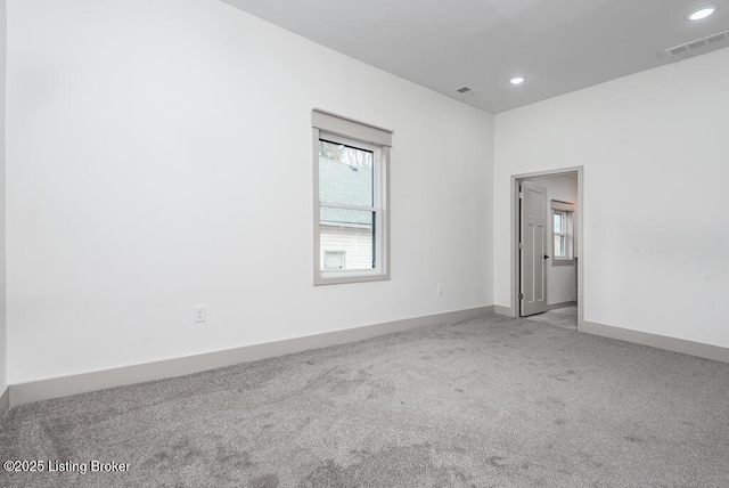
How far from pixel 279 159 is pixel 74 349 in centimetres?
200

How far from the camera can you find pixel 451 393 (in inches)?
93.9

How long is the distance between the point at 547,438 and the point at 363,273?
2.29 meters

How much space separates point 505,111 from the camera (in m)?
5.04

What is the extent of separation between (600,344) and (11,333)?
487cm

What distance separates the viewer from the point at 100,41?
92.4 inches

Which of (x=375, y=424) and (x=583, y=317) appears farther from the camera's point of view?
(x=583, y=317)

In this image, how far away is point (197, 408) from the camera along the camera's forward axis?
2.11 meters

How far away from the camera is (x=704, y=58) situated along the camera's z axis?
3.40 meters

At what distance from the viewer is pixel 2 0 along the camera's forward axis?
6.77 feet

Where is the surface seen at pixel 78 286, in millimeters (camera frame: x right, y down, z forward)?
(-1850, 276, 2277)

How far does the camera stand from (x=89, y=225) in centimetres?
231

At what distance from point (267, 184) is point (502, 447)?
2.52 metres

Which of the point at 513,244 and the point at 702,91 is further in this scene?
the point at 513,244

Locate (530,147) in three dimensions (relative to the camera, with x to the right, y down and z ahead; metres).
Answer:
(2.24, -1.30, 4.77)

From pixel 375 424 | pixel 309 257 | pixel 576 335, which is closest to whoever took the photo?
pixel 375 424

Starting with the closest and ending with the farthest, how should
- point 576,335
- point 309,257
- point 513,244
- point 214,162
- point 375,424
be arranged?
point 375,424 < point 214,162 < point 309,257 < point 576,335 < point 513,244

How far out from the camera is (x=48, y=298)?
2197 millimetres

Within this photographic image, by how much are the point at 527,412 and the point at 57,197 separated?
3.20 m

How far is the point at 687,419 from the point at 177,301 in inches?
134

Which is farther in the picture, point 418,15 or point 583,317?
point 583,317

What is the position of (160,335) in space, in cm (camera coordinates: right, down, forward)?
(-148, 67, 256)

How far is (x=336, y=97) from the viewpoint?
11.5 ft
